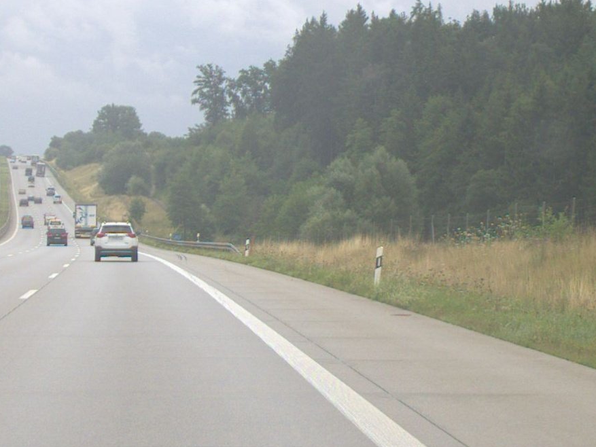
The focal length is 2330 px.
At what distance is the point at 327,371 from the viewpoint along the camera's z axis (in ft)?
76.6

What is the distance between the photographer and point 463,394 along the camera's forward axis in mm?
20317

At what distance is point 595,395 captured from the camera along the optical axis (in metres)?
20.3

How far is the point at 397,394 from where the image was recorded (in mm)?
20257

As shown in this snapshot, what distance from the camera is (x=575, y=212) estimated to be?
58.0m

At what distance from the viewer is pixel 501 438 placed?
53.6 ft

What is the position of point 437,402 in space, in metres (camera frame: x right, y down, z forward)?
(1.17, 1.48, 19.48)

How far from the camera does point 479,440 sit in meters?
16.3

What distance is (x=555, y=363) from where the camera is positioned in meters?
25.0

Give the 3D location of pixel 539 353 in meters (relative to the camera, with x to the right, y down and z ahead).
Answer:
(2.73, 1.47, 26.59)

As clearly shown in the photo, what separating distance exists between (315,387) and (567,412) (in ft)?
10.3

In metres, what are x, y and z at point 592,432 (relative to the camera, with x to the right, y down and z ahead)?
(2.14, 1.51, 17.04)

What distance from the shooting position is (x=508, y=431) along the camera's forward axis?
55.7ft
